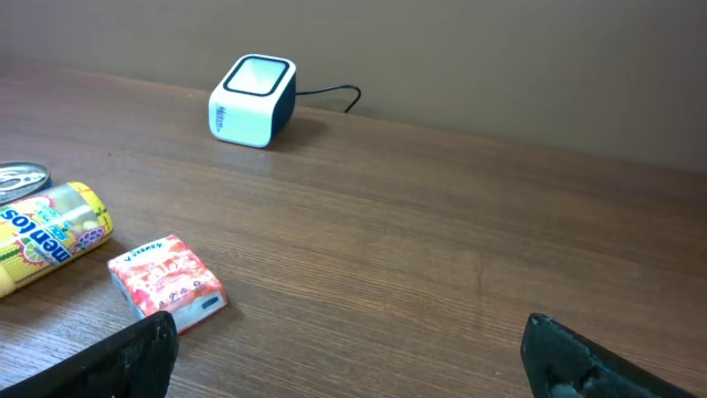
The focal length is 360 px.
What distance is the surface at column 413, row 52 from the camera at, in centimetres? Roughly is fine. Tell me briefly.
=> Measured from the camera, the surface at column 413, row 52 is 54 centimetres away.
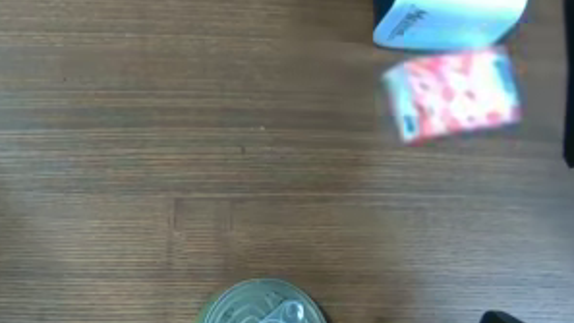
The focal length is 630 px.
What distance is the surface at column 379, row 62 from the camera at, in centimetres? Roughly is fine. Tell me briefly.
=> Measured from the camera, the surface at column 379, row 62 is 46 centimetres away.
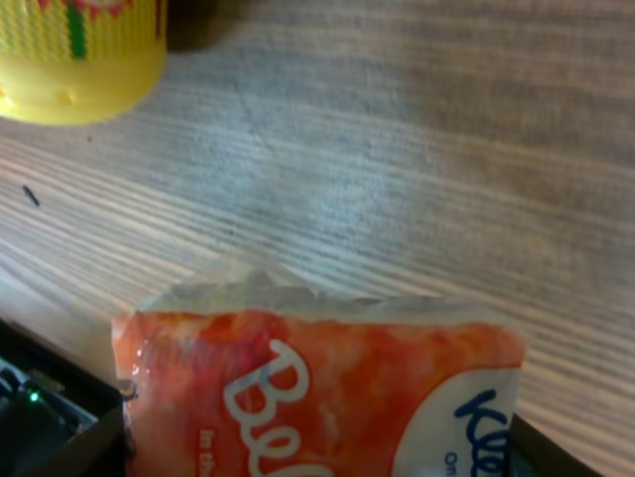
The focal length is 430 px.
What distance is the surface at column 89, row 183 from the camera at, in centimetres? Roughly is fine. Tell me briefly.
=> Measured from the camera, the surface at column 89, row 183 is 20 centimetres away.
